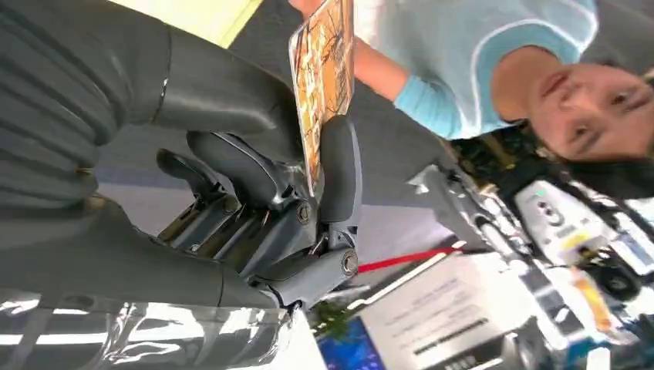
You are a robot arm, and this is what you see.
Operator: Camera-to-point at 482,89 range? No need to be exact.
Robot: 29 inches
